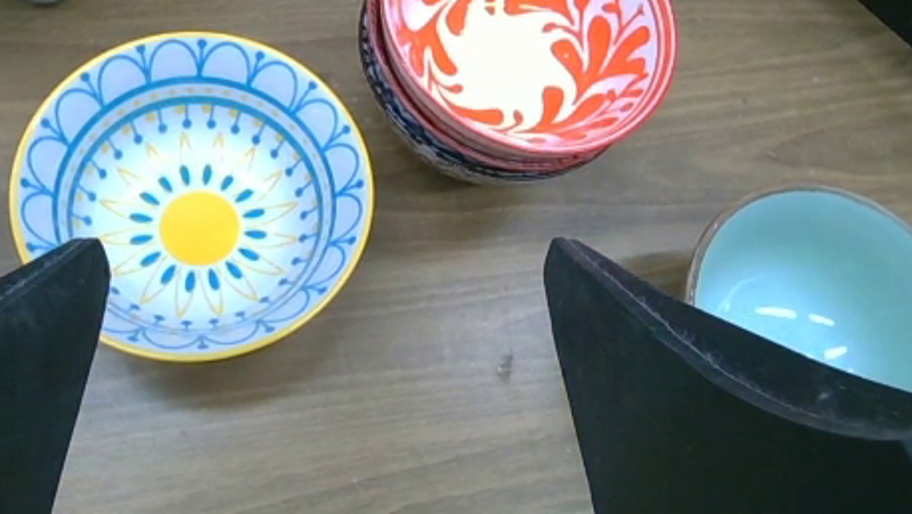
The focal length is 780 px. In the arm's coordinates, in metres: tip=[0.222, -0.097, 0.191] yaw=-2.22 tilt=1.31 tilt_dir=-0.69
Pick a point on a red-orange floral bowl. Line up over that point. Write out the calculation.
Red-orange floral bowl: pixel (522, 24)
Where the gripper would land: (285, 398)
Offset right in the picture ≈ 0.094 m
Offset up in the picture ≈ 0.149 m
Picture right, in the arm's axes = (cos(yaw), sin(yaw)) = (cos(-2.22), sin(-2.22)) = (-0.605, -0.797)
Picture up, in the arm's axes = (-sin(yaw), cos(yaw)) = (0.797, -0.605)
Move = offset right * picture right + offset up * picture up = 0.094 * (-0.605, -0.797) + 0.149 * (0.797, -0.605) = (0.062, -0.165) m
Target = tip + move = (0.222, -0.097) + (0.062, -0.165) = (0.284, -0.262) m
Distance to move = sqrt(0.062^2 + (-0.165)^2) = 0.176 m
Lined up to begin with (within 0.02 m)? 0.176 >= 0.02, so no
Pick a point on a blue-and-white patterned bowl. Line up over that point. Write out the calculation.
Blue-and-white patterned bowl: pixel (397, 108)
Where the gripper would land: (285, 398)
Offset right in the picture ≈ 0.035 m
Offset up in the picture ≈ 0.096 m
Picture right, in the arm's axes = (cos(yaw), sin(yaw)) = (cos(-2.22), sin(-2.22)) = (-0.605, -0.797)
Picture up, in the arm's axes = (-sin(yaw), cos(yaw)) = (0.797, -0.605)
Move = offset right * picture right + offset up * picture up = 0.035 * (-0.605, -0.797) + 0.096 * (0.797, -0.605) = (0.055, -0.086) m
Target = tip + move = (0.222, -0.097) + (0.055, -0.086) = (0.277, -0.183) m
Distance to move = sqrt(0.055^2 + (-0.086)^2) = 0.102 m
Lined up to begin with (within 0.02 m)? 0.102 >= 0.02, so no
